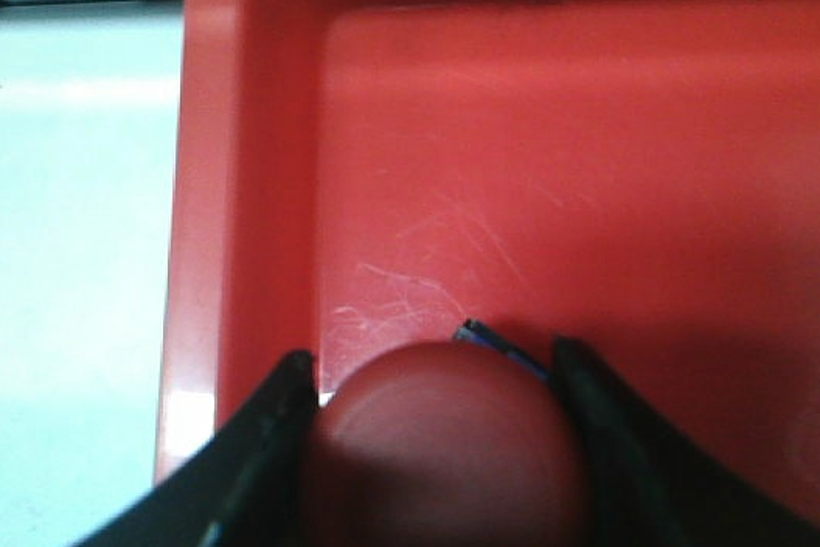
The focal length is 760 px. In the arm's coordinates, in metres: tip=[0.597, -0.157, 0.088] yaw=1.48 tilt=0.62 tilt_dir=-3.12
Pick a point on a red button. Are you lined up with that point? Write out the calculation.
Red button: at (449, 465)
Where the gripper would land if lowered straight down: (448, 406)
Offset right in the image: about 0.002 m
Offset up in the image: about -0.006 m
Image right, in the arm's axes = (cos(yaw), sin(yaw)) = (cos(1.48), sin(1.48)) = (0.091, 0.996)
Image up, in the arm's axes = (-sin(yaw), cos(yaw)) = (-0.996, 0.091)
Move = offset right * image right + offset up * image up = 0.002 * (0.091, 0.996) + (-0.006) * (-0.996, 0.091) = (0.006, 0.001) m
New position = tip + move = (0.597, -0.157) + (0.006, 0.001) = (0.603, -0.156) m
Distance to move = sqrt(0.006^2 + 0.001^2) = 0.006 m
Lined up (within 0.02 m)? 0.006 < 0.02, so yes
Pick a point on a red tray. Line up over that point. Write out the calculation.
Red tray: at (681, 137)
Where the gripper would land if lowered straight down: (448, 406)
Offset right in the image: about 0.053 m
Offset up in the image: about 0.061 m
Image right, in the arm's axes = (cos(yaw), sin(yaw)) = (cos(1.48), sin(1.48)) = (0.091, 0.996)
Image up, in the arm's axes = (-sin(yaw), cos(yaw)) = (-0.996, 0.091)
Move = offset right * image right + offset up * image up = 0.053 * (0.091, 0.996) + 0.061 * (-0.996, 0.091) = (-0.056, 0.058) m
New position = tip + move = (0.597, -0.157) + (-0.056, 0.058) = (0.541, -0.099) m
Distance to move = sqrt((-0.056)^2 + 0.058^2) = 0.081 m
Lined up before the move (within 0.02 m)? 0.081 >= 0.02, so no
